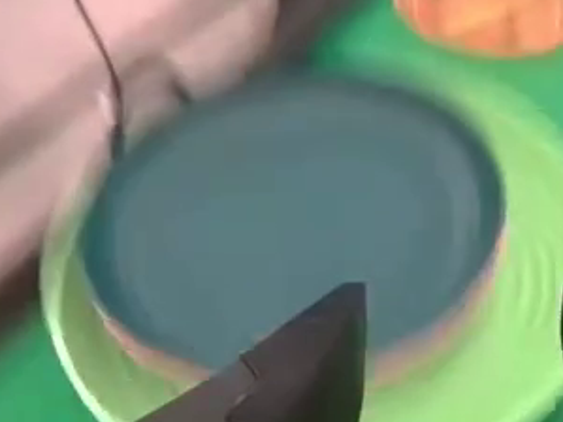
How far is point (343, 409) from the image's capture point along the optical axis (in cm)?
8.4

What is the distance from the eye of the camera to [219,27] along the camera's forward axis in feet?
6.756

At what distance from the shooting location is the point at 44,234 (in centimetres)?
34.6

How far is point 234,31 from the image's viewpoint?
203.7 cm

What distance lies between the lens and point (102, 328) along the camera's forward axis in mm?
266

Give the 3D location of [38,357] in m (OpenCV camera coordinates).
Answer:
(-0.110, 0.068, 0.312)

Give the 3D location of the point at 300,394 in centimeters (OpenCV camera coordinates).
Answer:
(0.2, 2.0, 6.7)

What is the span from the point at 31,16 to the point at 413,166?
2.135 m

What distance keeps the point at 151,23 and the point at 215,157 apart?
6.246 ft

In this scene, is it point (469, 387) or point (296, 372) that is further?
point (469, 387)

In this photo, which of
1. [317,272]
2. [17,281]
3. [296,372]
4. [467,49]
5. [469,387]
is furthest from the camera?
[467,49]

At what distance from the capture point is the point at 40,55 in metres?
2.017

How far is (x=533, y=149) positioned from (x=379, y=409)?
0.522ft

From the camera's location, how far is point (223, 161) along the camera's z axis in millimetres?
326

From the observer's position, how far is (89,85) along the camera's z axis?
1.897 metres

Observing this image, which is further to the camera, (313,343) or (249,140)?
(249,140)

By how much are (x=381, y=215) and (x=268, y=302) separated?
0.071 meters

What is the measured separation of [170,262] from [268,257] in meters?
0.043

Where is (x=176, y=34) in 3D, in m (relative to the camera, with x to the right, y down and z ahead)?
(-0.320, -0.558, 2.042)

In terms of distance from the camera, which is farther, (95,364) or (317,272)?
(317,272)

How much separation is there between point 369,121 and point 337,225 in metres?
0.066

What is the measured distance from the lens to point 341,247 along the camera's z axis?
293mm

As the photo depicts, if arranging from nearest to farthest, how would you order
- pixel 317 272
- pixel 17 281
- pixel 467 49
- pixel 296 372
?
pixel 296 372, pixel 317 272, pixel 17 281, pixel 467 49
